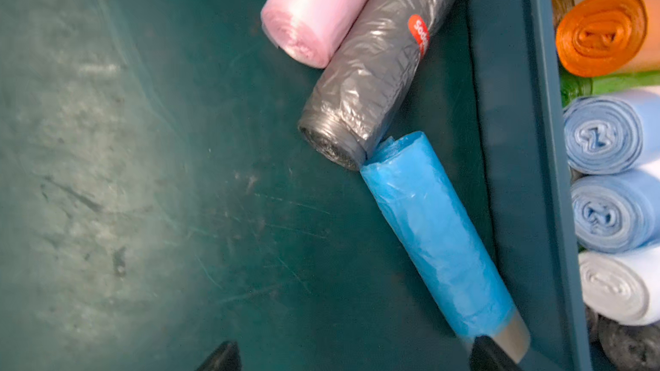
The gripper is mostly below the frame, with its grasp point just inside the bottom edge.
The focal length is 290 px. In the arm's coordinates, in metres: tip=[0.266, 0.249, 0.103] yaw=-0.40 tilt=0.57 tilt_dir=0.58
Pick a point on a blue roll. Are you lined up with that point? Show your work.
Blue roll: at (429, 230)
Spot straight below the gripper: (300, 286)
Offset right in the image ≈ 0.069 m
Offset up in the image ≈ 0.036 m
Image right, in the arm's axes = (cos(yaw), sin(yaw)) = (cos(-0.40), sin(-0.40)) = (0.921, -0.389)
Image up, in the arm's axes = (-sin(yaw), cos(yaw)) = (0.389, 0.921)
Move = offset right × image right + offset up × image up = 0.069 × (0.921, -0.389) + 0.036 × (0.389, 0.921) = (0.078, 0.006) m
New position = tip + move = (0.266, 0.249) + (0.078, 0.006) = (0.344, 0.255) m
Distance to move = √(0.078² + 0.006²) = 0.078 m
Lined up (within 0.02 m)? 0.078 ≥ 0.02, so no
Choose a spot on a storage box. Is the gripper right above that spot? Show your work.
Storage box: at (510, 132)
Spot straight below the gripper: (300, 286)
Offset right in the image ≈ 0.132 m
Offset up in the image ≈ 0.095 m
Image right, in the arm's axes = (cos(yaw), sin(yaw)) = (cos(-0.40), sin(-0.40)) = (0.921, -0.389)
Image up, in the arm's axes = (-sin(yaw), cos(yaw)) = (0.389, 0.921)
Move = offset right × image right + offset up × image up = 0.132 × (0.921, -0.389) + 0.095 × (0.389, 0.921) = (0.159, 0.036) m
New position = tip + move = (0.266, 0.249) + (0.159, 0.036) = (0.425, 0.285) m
Distance to move = √(0.159² + 0.036²) = 0.163 m
Lined up (within 0.02 m)? 0.163 ≥ 0.02, so no
